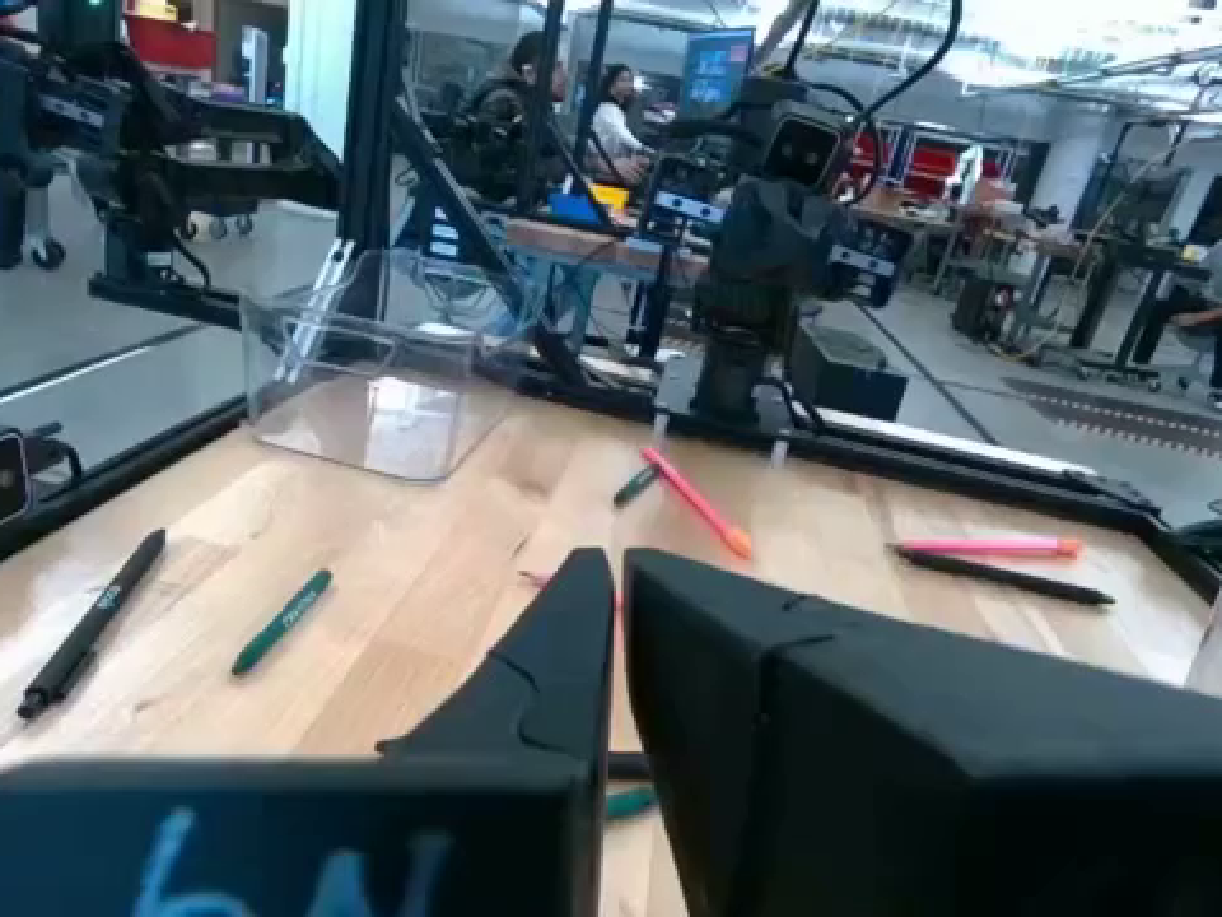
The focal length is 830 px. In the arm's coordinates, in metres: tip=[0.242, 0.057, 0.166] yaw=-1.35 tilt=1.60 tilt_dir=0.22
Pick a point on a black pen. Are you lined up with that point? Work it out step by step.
Black pen: pixel (70, 663)
Where the gripper would land if lowered straight down: below the image
Error right in the image ≈ -0.179 m
Error up in the image ≈ 0.193 m
Image right, in the arm's axes = (cos(yaw), sin(yaw)) = (cos(-1.35), sin(-1.35)) = (0.219, -0.976)
Image up, in the arm's axes = (-sin(yaw), cos(yaw)) = (0.976, 0.219)
Move = error right * image right + error up * image up = -0.179 * (0.219, -0.976) + 0.193 * (0.976, 0.219) = (0.149, 0.217) m
New position = tip + move = (0.242, 0.057) + (0.149, 0.217) = (0.391, 0.274) m
Distance to move = sqrt(0.149^2 + 0.217^2) = 0.263 m
Lined up (within 0.02 m)? 0.263 >= 0.02, so no
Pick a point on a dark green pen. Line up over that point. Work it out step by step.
Dark green pen: pixel (319, 584)
Where the gripper would land if lowered straight down: below the image
Error right in the image ≈ -0.099 m
Error up in the image ≈ 0.284 m
Image right, in the arm's axes = (cos(yaw), sin(yaw)) = (cos(-1.35), sin(-1.35)) = (0.219, -0.976)
Image up, in the arm's axes = (-sin(yaw), cos(yaw)) = (0.976, 0.219)
Move = error right * image right + error up * image up = -0.099 * (0.219, -0.976) + 0.284 * (0.976, 0.219) = (0.256, 0.159) m
New position = tip + move = (0.242, 0.057) + (0.256, 0.159) = (0.498, 0.216) m
Distance to move = sqrt(0.256^2 + 0.159^2) = 0.301 m
Already lined up (within 0.02 m)? 0.301 >= 0.02, so no
